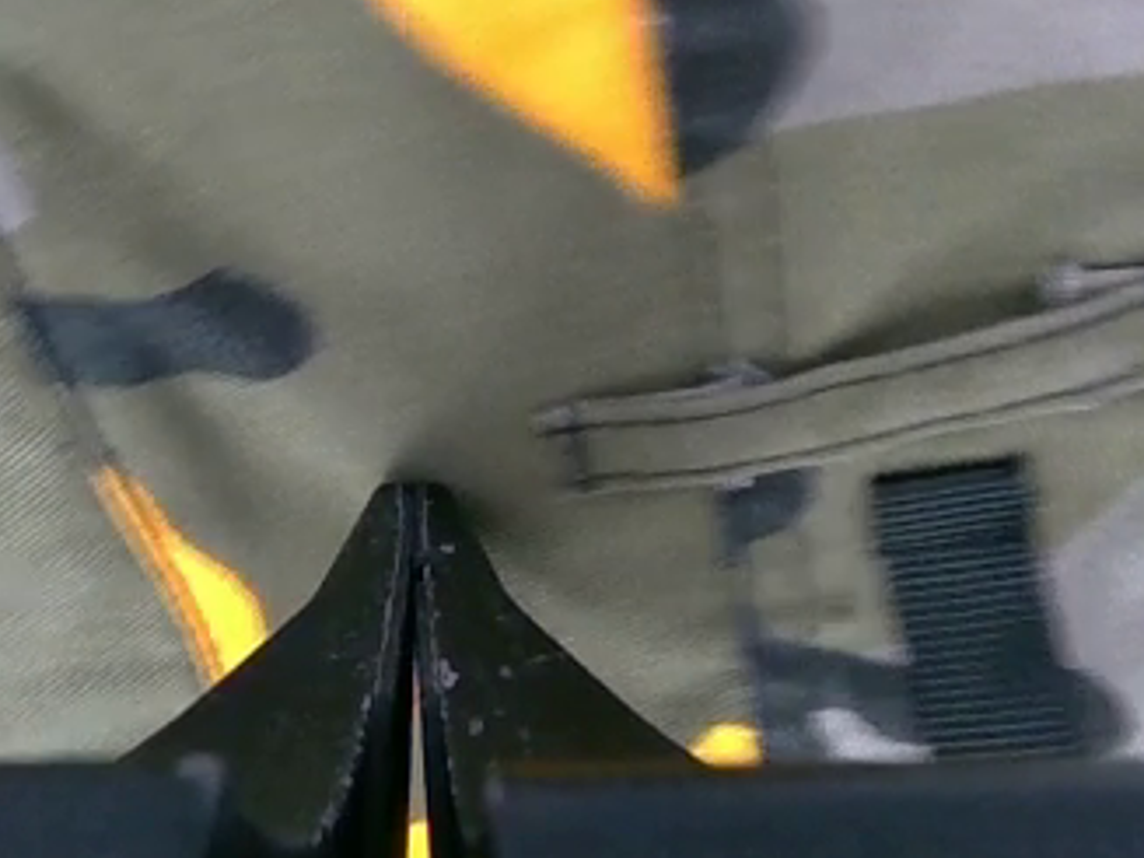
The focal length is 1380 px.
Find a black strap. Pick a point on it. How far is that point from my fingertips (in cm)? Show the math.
Where the fingertips would meet: at (410, 524), depth ≈ 14.9 cm
Black strap: at (988, 688), depth ≈ 14.6 cm
Ahead = object depth − fingertip depth = 14.6 − 14.9 = -0.3 cm
Right of the fingertips ≈ 6.2 cm
Down from the fingertips ≈ 1.7 cm
Straight-line distance = √(ahead² + right² + down²) = √((-0.3)² + 6.2² + 1.7²) = 6.4 cm
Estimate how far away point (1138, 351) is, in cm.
13.3
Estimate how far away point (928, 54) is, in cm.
12.6
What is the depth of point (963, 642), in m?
0.15
